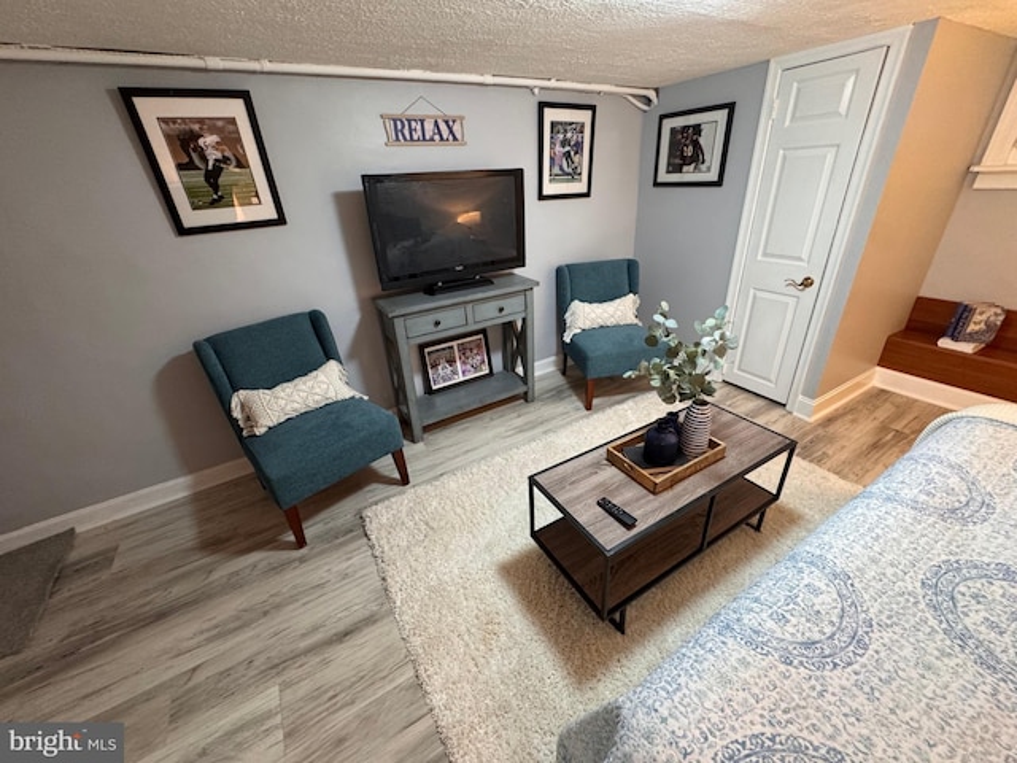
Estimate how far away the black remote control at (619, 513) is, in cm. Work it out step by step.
Edge pixels: (597, 499), (635, 526)
Physical size parallel to the image plane ≈ 15.6 cm
Size in pixels = √((635 − 597)² + (526 − 499)²) = 47 px
Focal length ≈ 400 px
Distance = focal length × physical size / size in pixels = 400 × 15.6 / 47 = 132.8 cm
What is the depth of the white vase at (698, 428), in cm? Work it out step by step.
Edge pixels: (698, 399), (694, 458)
Physical size parallel to the image plane ≈ 21.9 cm
Size in pixels = √((698 − 694)² + (458 − 399)²) = 59 px
Distance = focal length × physical size / size in pixels = 400 × 21.9 / 59 = 148.5 cm
